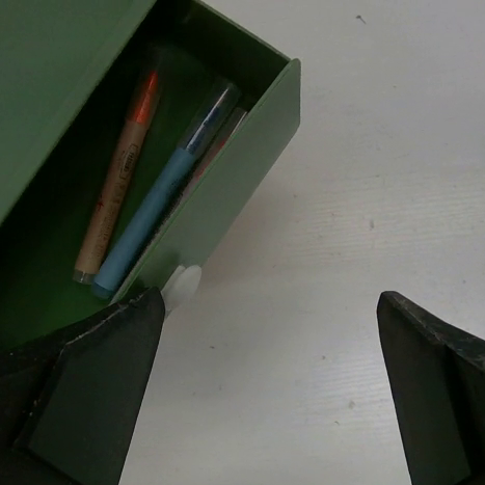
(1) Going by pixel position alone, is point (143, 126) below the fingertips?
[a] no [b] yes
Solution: [a] no
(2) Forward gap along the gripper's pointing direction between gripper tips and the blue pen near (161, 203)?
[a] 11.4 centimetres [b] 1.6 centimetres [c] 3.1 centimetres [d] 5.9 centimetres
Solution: [d] 5.9 centimetres
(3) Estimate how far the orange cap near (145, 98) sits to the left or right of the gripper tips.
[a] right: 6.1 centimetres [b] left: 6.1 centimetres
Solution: [b] left: 6.1 centimetres
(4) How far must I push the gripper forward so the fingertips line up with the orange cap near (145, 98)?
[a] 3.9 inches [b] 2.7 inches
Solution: [a] 3.9 inches
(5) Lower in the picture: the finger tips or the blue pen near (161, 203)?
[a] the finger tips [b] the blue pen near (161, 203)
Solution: [a] the finger tips
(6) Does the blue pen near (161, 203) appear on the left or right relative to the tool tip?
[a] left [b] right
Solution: [a] left
